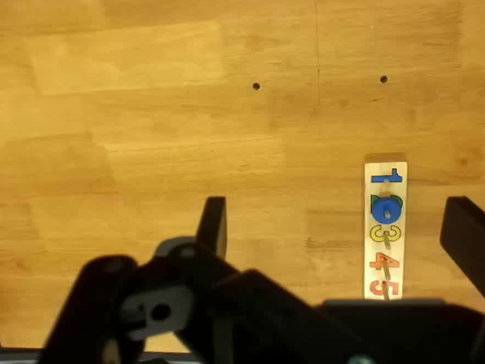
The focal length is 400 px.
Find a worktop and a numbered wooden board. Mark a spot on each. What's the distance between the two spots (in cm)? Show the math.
Worktop: pixel (241, 132), depth ≈ 55.0 cm
Numbered wooden board: pixel (376, 247), depth ≈ 57.3 cm
Difference across the image ≈ 24.9 cm
Depth difference = 57.3 − 55.0 = 2.3 cm
Total distance = √(difference across the image² + depth difference²) = √(24.9² + 2.3²) = 25.0 cm
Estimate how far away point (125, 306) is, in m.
0.099
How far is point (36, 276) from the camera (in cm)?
69.3
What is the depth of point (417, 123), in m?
0.511
